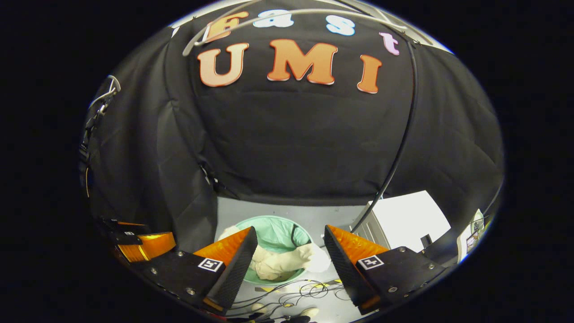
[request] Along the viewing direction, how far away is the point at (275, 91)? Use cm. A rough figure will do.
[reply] 64 centimeters
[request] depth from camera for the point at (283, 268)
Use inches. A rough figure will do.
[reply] 16 inches
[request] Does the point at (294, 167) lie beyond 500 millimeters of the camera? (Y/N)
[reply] Y
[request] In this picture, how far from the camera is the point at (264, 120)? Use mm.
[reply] 727 millimeters
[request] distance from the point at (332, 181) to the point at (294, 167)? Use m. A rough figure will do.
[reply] 0.31 meters
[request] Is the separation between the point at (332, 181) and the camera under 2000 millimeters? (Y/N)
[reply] Y
